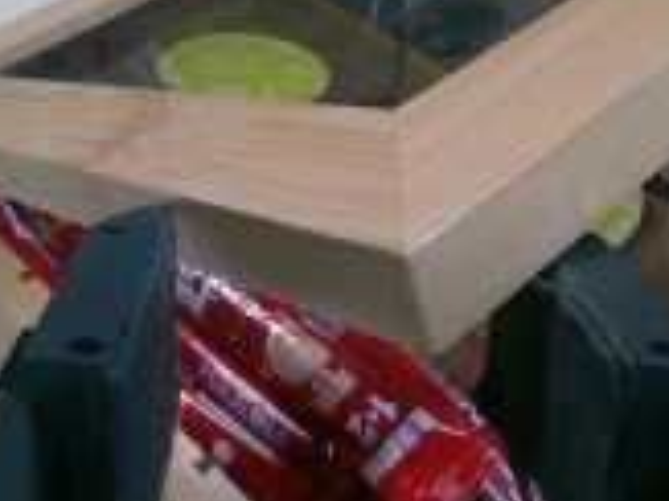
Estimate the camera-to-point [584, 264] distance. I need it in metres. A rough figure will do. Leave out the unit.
0.09
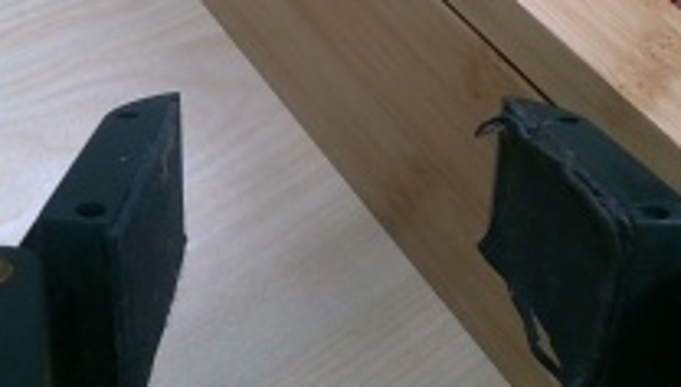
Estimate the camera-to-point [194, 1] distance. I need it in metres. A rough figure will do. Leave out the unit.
0.22
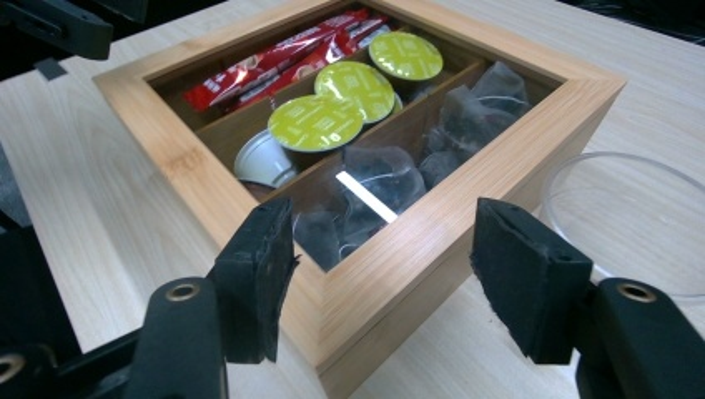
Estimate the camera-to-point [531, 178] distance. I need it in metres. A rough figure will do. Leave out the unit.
0.18
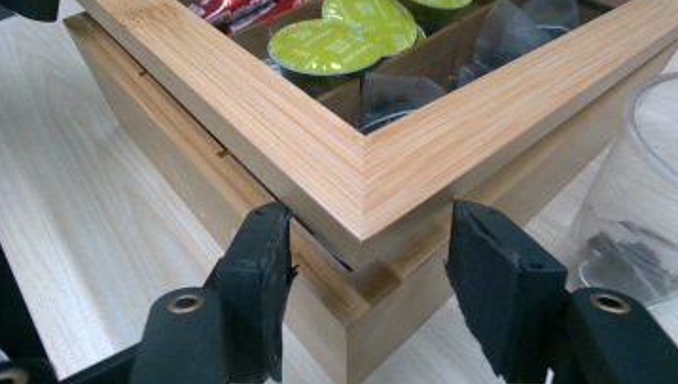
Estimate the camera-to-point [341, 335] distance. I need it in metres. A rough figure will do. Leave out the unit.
0.11
